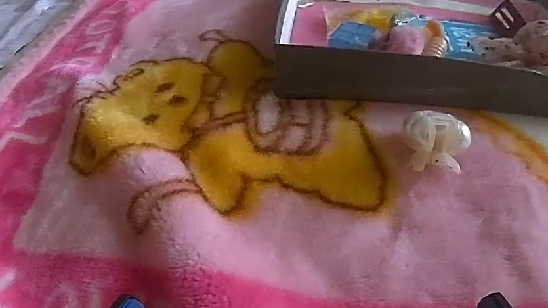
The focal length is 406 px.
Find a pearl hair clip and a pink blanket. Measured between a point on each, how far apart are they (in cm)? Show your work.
Pearl hair clip: pixel (435, 140), depth ≈ 21.2 cm
Pink blanket: pixel (309, 269), depth ≈ 18.9 cm
Difference in the image plane ≈ 9.5 cm
Depth difference = 21.2 − 18.9 = 2.3 cm
Straight-line distance = √(difference in the image plane² + depth difference²) = √(9.5² + 2.3²) = 9.8 cm
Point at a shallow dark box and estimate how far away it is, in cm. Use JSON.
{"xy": [447, 93], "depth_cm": 26.3}
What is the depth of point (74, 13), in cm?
40.8
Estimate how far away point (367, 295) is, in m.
0.183
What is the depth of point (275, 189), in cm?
21.8
